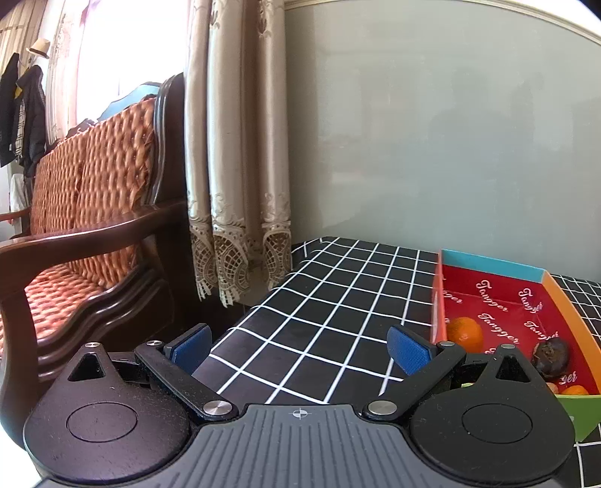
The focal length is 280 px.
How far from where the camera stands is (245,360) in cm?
23.7

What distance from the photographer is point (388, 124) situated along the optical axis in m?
0.479

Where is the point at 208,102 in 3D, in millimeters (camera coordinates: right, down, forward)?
(-167, -286, 435)

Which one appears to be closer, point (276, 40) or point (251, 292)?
point (276, 40)

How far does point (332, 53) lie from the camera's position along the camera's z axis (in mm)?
466

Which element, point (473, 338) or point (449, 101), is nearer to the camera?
point (473, 338)

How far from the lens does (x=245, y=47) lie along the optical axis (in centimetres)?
42.5

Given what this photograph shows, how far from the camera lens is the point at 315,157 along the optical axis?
569mm

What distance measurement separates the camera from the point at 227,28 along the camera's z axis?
37.6 cm

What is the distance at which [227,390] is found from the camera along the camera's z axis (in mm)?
203

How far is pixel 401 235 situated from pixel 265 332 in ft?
1.246

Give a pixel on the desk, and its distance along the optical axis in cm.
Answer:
(319, 300), 33.4 cm

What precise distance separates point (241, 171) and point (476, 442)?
0.532 metres

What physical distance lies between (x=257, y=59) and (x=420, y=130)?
1.139 feet

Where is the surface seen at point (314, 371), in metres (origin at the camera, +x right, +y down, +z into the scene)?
(0.013, 0.097, 0.228)

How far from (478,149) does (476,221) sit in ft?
0.460

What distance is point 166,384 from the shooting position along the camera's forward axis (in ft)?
0.222

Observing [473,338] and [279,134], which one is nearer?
[473,338]
